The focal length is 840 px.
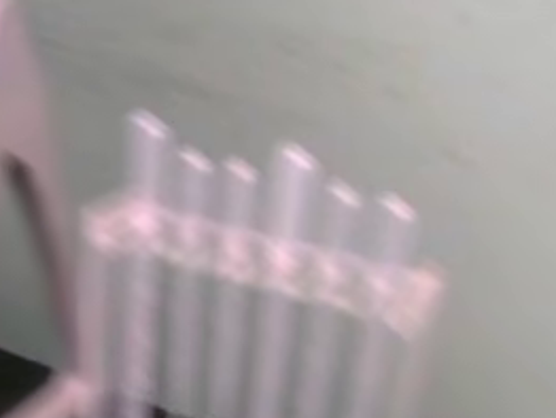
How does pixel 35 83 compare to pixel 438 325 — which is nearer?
pixel 35 83

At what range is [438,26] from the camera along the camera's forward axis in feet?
2.33

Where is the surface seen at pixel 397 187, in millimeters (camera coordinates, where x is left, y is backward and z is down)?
(-108, -772, -18)

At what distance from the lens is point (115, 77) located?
0.86 m

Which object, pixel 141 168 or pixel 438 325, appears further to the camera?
pixel 438 325

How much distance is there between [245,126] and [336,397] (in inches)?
11.70

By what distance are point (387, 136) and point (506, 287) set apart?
0.17m

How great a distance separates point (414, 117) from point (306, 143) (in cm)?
10.8

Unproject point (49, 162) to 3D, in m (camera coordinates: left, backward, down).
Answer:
(0.125, -0.458, -0.025)

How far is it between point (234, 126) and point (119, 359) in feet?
1.42

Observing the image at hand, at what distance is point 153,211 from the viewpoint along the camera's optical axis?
0.39m

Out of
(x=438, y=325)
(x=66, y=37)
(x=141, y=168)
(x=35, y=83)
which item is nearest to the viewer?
(x=141, y=168)

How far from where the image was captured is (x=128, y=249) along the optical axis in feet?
1.28

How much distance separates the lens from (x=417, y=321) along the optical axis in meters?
0.34

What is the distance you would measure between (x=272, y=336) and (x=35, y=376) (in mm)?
288

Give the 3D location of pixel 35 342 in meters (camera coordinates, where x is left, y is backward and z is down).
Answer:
(0.307, -1.030, 0.169)

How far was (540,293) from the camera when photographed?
73.8 cm

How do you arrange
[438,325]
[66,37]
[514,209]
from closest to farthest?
[514,209]
[438,325]
[66,37]

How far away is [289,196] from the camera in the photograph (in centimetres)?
35.5

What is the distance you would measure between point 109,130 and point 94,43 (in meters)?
0.09

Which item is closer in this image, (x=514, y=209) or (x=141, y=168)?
(x=141, y=168)

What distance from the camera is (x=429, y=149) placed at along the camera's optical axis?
743mm

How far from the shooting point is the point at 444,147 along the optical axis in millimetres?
737
